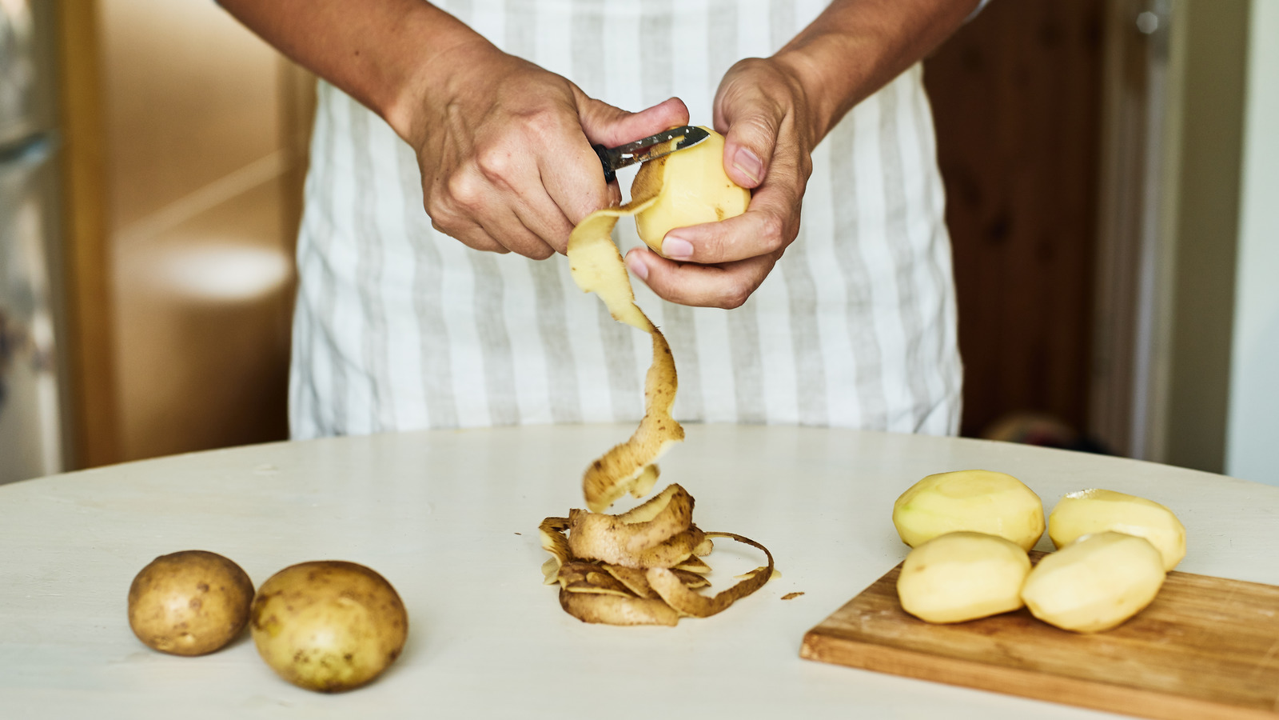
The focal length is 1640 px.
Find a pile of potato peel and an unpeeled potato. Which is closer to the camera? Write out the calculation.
Pile of potato peel: at (639, 564), depth ~ 80.3 cm
Unpeeled potato: at (329, 624), depth ~ 67.7 cm
Compare the depths: 67.7 < 80.3
Closer: unpeeled potato
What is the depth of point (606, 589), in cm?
76.7
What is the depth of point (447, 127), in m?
0.94
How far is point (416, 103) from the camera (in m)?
0.97
